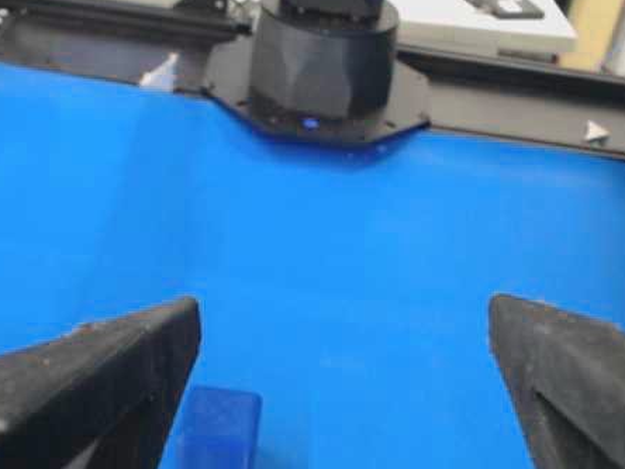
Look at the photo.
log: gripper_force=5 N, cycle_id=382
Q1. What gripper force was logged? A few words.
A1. 5 N

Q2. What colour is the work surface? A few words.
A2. Bright blue

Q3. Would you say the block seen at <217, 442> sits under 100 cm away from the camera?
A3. yes

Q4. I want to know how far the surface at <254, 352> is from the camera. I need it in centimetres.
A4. around 55.9 cm

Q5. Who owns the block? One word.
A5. Unknown

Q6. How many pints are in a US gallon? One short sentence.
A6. There are eight US pints in a US gallon.

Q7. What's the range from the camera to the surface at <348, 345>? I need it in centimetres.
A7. around 57.5 cm

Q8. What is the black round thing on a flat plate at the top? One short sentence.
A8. It looks like the base of a robot arm.

